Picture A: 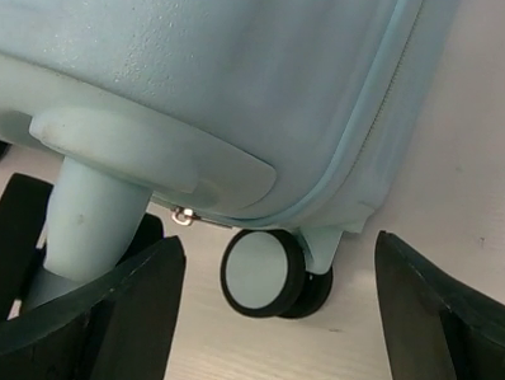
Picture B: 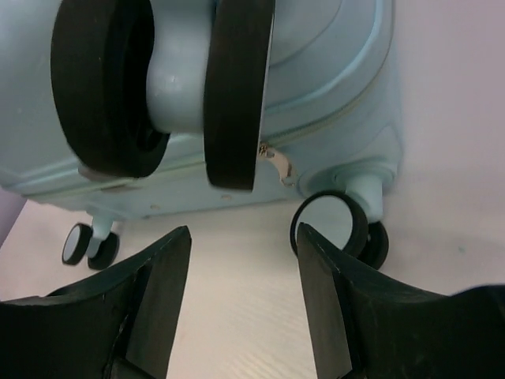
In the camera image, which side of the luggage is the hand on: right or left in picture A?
right
